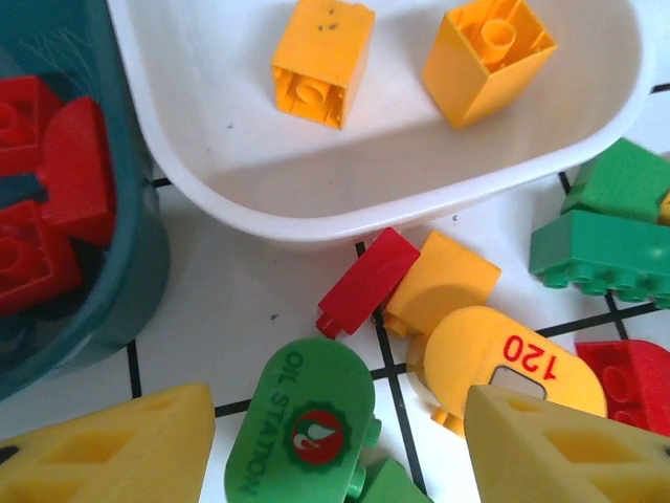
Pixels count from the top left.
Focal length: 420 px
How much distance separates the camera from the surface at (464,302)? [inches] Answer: 6.2 inches
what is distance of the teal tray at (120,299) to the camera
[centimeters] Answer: 11.1 centimeters
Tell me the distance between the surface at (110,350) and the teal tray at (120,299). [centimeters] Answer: 4.8 centimeters
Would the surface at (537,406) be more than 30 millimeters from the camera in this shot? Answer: yes
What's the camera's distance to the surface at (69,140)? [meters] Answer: 0.147 meters
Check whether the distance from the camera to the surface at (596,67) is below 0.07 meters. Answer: no
